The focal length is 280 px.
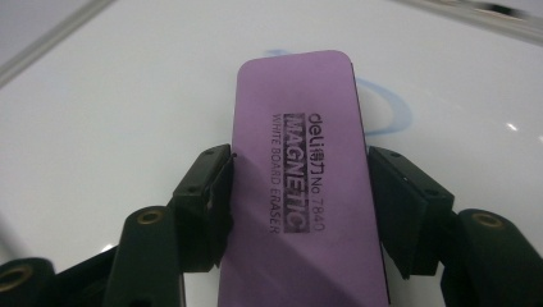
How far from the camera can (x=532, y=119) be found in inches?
4.98

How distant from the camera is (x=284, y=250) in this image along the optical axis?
0.258ft

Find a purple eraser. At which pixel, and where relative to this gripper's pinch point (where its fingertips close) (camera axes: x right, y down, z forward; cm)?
(301, 173), offset (0.1, -0.2, -2.6)

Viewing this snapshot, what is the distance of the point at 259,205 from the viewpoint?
0.085 m

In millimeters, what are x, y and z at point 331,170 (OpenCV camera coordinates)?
(19, 5, 85)

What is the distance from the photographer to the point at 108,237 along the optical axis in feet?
0.425

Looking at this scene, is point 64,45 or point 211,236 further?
point 64,45

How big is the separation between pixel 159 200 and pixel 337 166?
0.297 ft

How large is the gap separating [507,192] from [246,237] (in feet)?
0.364

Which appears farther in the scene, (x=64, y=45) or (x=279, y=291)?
(x=64, y=45)

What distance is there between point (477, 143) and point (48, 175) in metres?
0.216

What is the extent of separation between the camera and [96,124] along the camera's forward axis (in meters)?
0.161

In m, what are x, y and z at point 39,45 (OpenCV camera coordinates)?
(-0.168, -0.079, 0.200)

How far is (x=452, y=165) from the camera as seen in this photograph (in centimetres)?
12.2

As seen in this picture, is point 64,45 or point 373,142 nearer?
point 373,142

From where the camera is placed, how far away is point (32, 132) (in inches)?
6.49

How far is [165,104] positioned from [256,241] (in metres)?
0.111

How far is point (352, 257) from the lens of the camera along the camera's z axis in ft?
0.246
